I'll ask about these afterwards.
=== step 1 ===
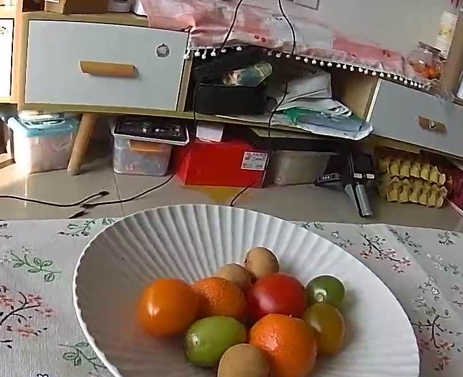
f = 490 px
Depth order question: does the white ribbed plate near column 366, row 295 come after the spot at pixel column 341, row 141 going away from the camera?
nope
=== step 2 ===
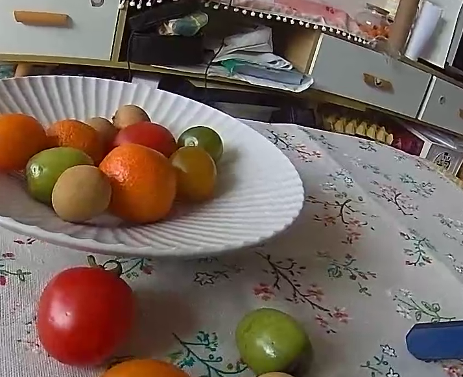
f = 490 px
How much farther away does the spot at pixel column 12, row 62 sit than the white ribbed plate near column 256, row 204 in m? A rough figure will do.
approximately 0.79 m
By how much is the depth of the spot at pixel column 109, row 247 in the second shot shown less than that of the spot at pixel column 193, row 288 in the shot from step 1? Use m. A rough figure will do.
0.11 m
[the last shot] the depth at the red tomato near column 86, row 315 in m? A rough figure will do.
approximately 0.15 m
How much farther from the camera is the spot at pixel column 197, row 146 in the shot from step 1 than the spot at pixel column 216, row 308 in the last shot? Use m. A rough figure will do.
0.99 m
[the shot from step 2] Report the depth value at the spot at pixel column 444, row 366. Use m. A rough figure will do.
approximately 0.22 m
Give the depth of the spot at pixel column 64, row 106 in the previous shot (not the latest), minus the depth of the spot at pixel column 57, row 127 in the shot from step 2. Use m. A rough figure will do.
0.80 m
